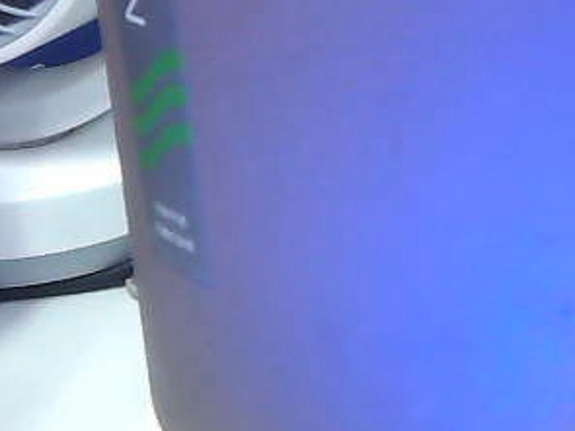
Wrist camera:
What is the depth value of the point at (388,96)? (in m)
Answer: 0.16 meters
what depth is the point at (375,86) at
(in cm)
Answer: 16 centimeters
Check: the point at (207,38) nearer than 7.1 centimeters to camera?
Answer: no
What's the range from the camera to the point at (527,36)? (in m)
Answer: 0.16 meters
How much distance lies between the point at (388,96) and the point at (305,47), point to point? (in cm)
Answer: 2 centimeters
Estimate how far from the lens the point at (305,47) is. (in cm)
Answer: 16 centimeters
